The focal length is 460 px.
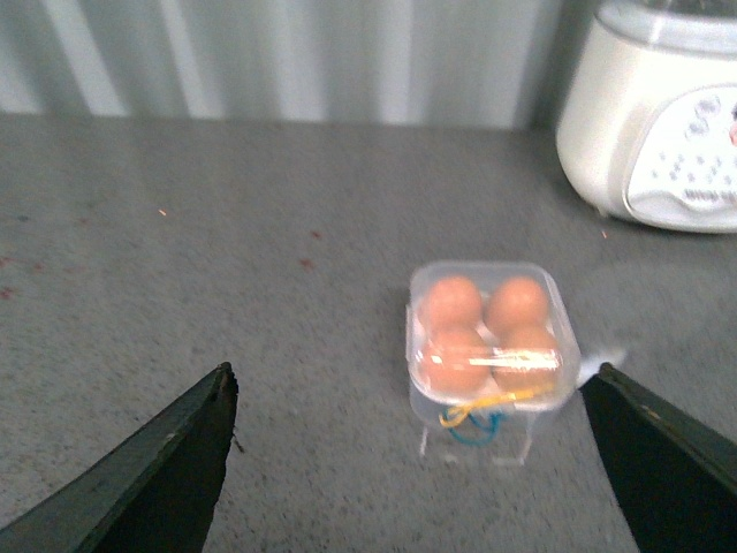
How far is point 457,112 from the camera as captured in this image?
656 mm

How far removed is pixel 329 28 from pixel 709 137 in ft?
1.499

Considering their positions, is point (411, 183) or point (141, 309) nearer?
point (141, 309)

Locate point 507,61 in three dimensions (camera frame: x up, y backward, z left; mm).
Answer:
(296, -608, -186)

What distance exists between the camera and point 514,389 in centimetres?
26.6

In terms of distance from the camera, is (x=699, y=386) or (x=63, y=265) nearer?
(x=699, y=386)

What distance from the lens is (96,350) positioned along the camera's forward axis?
1.111ft

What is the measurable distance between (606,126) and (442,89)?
27.8cm

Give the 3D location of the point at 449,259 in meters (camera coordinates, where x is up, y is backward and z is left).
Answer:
(0.022, -0.426, -0.076)

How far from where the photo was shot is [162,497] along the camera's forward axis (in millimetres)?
70

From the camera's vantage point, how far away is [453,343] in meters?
0.267

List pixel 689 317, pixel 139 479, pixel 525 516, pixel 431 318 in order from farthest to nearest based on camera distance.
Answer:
pixel 689 317 > pixel 431 318 > pixel 525 516 > pixel 139 479

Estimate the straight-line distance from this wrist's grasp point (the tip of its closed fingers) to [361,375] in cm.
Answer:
22.5

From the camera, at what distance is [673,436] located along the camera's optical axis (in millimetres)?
75

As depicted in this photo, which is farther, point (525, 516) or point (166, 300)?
point (166, 300)

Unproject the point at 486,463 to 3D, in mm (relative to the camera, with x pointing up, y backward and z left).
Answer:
(-107, -271, -70)

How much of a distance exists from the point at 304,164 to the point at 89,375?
358 mm

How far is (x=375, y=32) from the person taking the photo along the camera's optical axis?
1.974 ft

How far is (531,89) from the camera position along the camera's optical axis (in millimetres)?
627

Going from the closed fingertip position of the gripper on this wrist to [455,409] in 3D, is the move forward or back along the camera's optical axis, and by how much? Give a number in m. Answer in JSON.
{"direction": "forward", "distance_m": 0.168}

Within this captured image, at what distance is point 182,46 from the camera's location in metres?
0.632

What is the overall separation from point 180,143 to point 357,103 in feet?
0.838

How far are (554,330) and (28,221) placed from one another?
515 mm

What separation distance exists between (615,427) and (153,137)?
700 millimetres

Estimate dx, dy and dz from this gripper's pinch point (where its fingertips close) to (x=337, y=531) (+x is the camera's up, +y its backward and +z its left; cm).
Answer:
(-11.0, -14.0, 2.5)

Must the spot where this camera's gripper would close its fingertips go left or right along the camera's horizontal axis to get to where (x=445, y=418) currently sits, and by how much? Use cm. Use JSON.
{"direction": "right", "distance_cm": 3.8}

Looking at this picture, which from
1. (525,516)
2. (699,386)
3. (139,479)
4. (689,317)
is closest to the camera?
(139,479)
